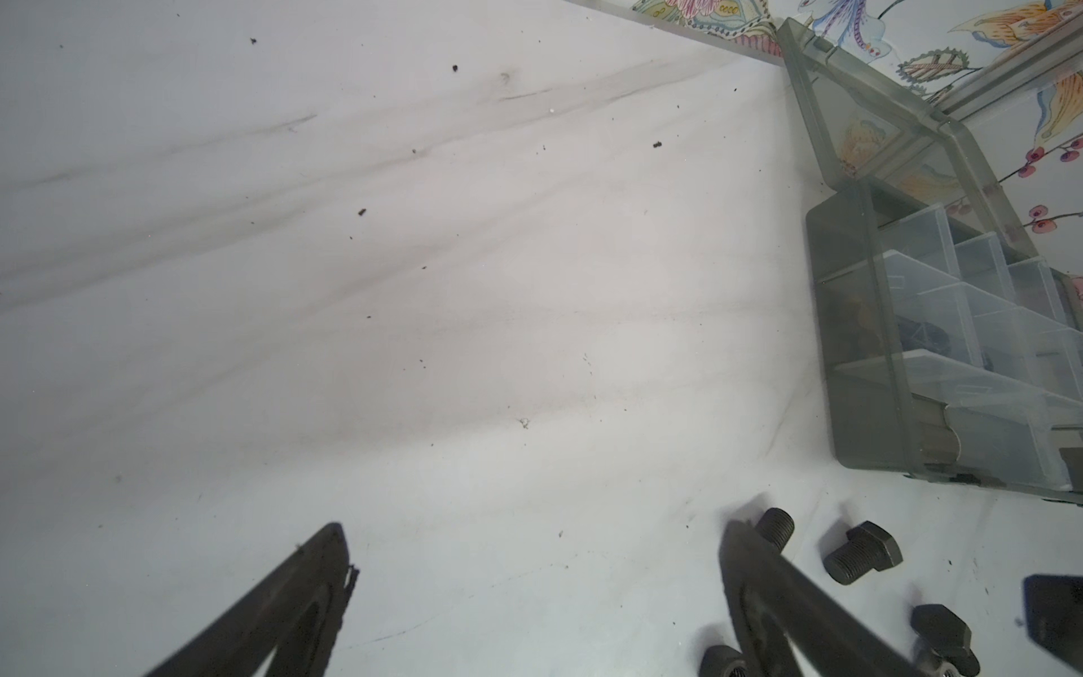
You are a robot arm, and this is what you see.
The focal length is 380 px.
(1) Along the viewing direction, how far away is the black screw at (870, 551) (centimeters)? Round it. Don't use digits.
Solution: Twenty-three centimetres.
(2) Measure longest side of the black screw at (870, 551). (Unit: centimeters) Round it. Don't use digits.
Solution: Four centimetres.
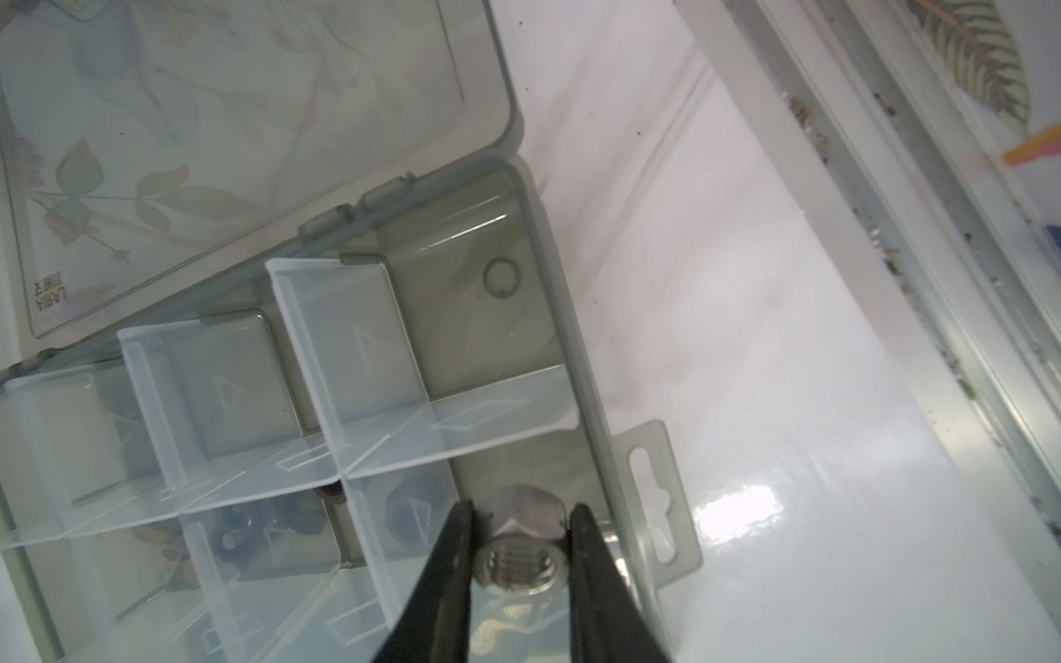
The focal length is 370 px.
(3) Along the viewing direction, how far away is the silver nut at (521, 558) (centimeters)? Round it. Don't use digits.
Solution: Eight centimetres.
